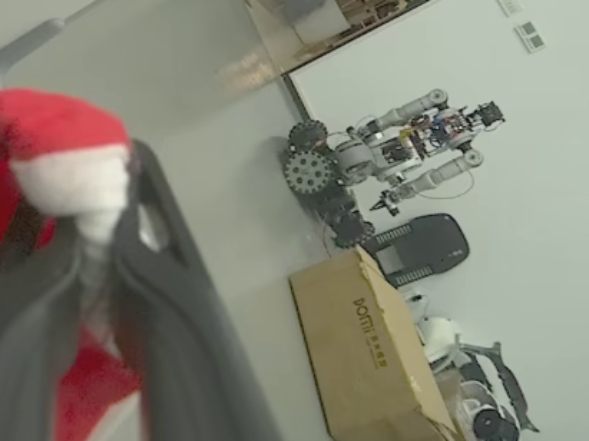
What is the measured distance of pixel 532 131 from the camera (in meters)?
3.914

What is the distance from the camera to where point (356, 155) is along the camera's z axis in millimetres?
3402

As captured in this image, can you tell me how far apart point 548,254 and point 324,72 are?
141.3cm

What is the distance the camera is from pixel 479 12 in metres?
3.902

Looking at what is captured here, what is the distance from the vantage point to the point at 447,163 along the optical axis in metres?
3.623

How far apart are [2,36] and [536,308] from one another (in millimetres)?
3284

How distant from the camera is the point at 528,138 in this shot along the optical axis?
12.829 ft

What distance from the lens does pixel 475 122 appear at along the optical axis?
11.655 ft

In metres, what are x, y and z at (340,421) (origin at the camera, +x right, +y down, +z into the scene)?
(0.120, 0.602, 2.346)

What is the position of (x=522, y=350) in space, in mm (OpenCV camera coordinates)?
(1029, 594, 3873)

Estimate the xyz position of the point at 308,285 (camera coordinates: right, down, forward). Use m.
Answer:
(0.039, 0.220, 2.584)

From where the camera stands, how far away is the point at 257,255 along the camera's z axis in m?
2.514

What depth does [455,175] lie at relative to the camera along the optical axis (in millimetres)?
3688

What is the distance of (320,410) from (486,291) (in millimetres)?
1751

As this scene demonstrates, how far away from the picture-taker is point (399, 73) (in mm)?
4013
